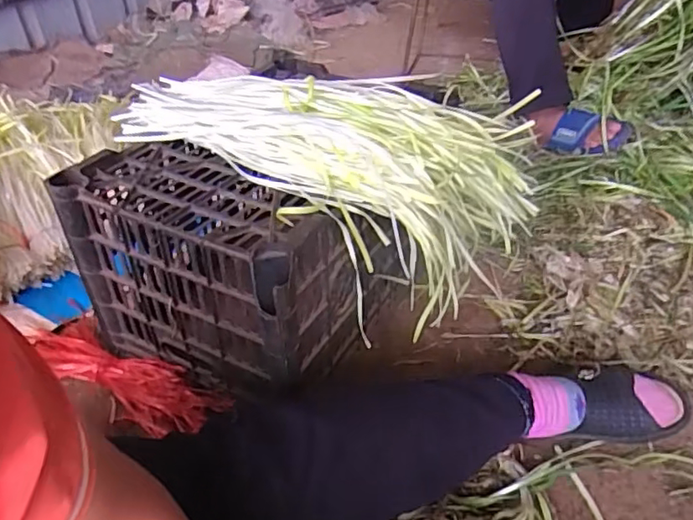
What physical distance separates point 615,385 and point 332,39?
58.91 inches

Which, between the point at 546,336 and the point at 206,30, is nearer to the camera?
the point at 546,336

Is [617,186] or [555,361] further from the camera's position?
[617,186]

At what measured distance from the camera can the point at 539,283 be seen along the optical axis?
3.061ft

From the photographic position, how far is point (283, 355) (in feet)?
2.011

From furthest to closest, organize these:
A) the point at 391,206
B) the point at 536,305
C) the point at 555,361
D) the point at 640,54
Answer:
the point at 640,54 → the point at 536,305 → the point at 555,361 → the point at 391,206

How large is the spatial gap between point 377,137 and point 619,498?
0.499 m

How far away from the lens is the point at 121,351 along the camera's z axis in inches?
31.79

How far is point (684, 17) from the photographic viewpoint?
1.078 metres

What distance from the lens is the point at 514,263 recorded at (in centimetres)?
98.1

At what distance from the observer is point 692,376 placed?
2.545 feet

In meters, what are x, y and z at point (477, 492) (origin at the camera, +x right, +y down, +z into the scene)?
(0.152, 0.270, 0.664)

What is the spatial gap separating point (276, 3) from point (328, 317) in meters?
1.524

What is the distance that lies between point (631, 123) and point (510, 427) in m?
0.761

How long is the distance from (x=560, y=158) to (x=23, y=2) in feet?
4.816

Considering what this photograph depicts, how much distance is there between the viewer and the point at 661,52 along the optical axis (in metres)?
1.111

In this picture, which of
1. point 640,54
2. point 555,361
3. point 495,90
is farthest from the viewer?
point 495,90

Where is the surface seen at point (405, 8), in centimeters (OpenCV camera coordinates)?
(20.6, -88.1, 200.9)

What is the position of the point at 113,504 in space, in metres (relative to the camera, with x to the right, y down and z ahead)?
(-0.126, 0.132, 0.309)

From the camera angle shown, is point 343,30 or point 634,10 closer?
point 634,10

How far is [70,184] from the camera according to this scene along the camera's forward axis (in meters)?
0.646

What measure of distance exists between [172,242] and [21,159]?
0.619 m

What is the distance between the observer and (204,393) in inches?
28.79
